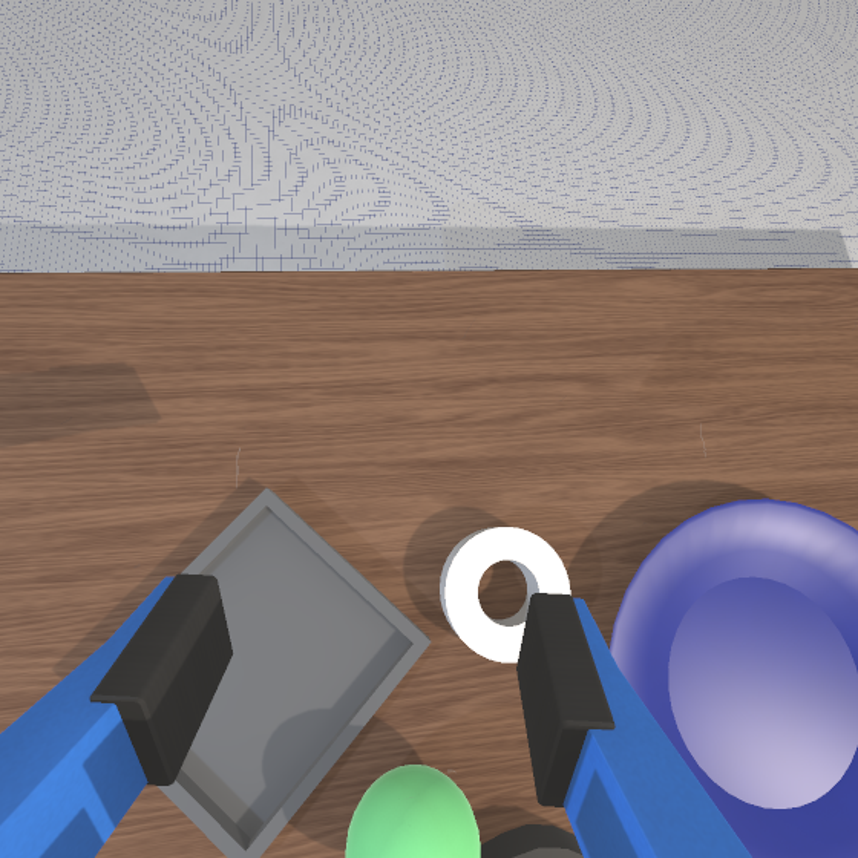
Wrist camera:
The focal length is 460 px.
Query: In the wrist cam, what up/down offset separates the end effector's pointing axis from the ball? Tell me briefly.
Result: Just 131 mm down.
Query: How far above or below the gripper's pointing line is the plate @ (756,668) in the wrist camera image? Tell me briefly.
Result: Approximately 145 mm down.
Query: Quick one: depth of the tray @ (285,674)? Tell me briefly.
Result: Around 226 mm.
